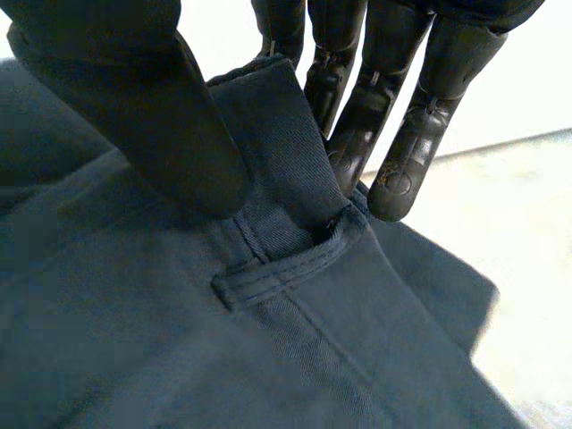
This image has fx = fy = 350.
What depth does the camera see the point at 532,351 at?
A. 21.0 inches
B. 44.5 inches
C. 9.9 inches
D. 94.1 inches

A

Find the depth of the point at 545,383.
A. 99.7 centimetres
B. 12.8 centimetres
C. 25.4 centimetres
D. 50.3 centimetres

D

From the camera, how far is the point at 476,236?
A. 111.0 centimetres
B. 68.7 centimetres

B

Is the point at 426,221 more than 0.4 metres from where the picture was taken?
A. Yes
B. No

A

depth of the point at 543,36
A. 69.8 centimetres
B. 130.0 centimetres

A

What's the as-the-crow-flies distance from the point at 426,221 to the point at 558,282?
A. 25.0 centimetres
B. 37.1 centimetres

A

